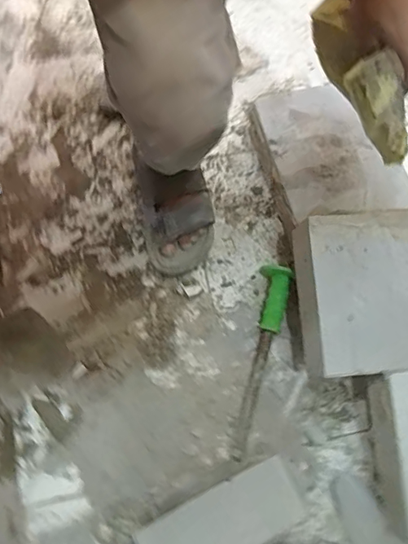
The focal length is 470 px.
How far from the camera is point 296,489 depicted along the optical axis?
0.644m

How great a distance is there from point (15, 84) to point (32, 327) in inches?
20.71

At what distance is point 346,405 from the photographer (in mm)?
685

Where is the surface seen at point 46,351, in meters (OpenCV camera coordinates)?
(-0.207, 0.105, 0.623)

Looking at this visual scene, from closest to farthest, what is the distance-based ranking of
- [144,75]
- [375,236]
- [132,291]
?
1. [144,75]
2. [375,236]
3. [132,291]

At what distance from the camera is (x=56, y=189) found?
816 millimetres

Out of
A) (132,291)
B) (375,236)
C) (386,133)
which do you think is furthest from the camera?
(132,291)

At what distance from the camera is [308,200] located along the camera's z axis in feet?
2.382

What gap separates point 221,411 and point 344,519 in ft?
0.707

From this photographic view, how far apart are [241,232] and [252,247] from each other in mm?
32

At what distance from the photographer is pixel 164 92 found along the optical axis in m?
0.356

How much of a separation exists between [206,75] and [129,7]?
0.070 meters

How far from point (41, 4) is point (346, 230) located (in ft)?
2.603

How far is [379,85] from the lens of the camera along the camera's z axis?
48.4 cm

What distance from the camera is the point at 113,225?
0.794 m

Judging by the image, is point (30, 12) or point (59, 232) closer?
point (59, 232)

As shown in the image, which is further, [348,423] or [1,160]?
[1,160]

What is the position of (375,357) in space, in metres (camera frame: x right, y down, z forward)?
(0.211, 0.104, 0.572)

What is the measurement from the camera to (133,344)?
0.720 metres

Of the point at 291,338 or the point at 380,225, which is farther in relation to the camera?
the point at 291,338

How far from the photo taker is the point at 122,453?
658 millimetres

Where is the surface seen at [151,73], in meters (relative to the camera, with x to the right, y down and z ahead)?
(-0.038, -0.145, 0.346)

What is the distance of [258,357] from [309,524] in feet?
0.757
